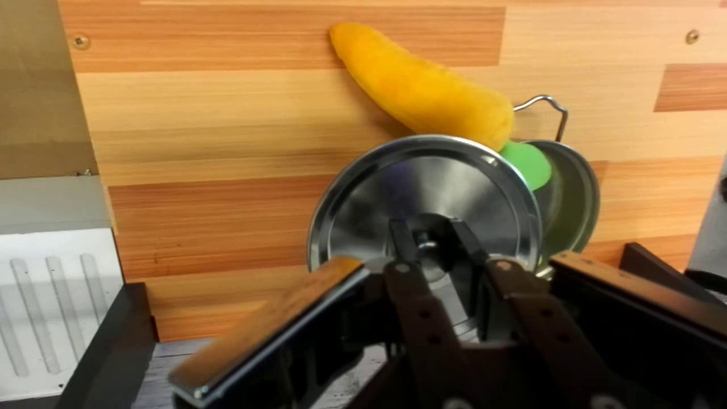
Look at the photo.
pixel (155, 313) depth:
26.6 cm
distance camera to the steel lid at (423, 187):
17.0 cm
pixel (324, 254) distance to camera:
17.7 cm
